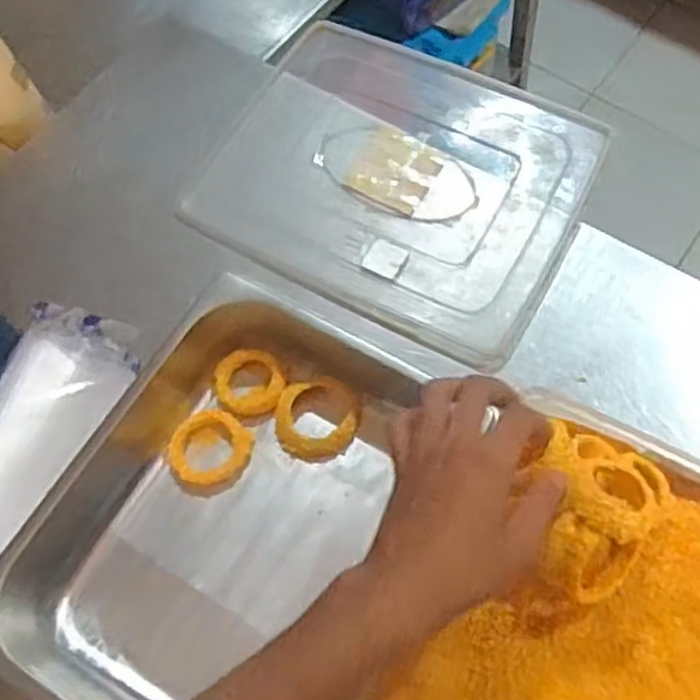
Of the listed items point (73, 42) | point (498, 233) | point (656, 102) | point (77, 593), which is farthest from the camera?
point (656, 102)

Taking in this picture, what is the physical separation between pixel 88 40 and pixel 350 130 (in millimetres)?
494

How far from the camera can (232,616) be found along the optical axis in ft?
2.028

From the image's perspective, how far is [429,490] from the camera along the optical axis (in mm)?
435

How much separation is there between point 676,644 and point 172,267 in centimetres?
52.0

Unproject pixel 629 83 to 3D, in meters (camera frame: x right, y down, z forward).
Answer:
(0.679, -0.647, 1.745)

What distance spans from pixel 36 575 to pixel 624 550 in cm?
42.1

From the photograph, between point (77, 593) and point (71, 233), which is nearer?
point (77, 593)

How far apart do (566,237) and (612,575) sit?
0.310 metres

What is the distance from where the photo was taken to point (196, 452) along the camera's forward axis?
2.140 ft

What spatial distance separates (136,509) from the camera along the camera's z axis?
25.17 inches

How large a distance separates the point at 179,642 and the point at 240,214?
0.378m

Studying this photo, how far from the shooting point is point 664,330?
0.646m

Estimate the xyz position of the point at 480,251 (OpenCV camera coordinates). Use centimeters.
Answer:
(12.3, -9.3, 69.9)

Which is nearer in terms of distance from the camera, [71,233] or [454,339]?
[454,339]

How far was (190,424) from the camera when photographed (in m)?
0.655

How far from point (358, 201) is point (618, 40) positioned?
1.342m

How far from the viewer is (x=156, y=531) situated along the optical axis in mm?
637

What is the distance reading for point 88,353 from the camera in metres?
0.672

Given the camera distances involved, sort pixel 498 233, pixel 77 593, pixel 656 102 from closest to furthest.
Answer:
pixel 77 593 → pixel 498 233 → pixel 656 102

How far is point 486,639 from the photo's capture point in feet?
1.800

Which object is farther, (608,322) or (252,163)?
(252,163)

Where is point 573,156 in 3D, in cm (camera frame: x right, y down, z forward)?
(21.7, -18.8, 71.0)
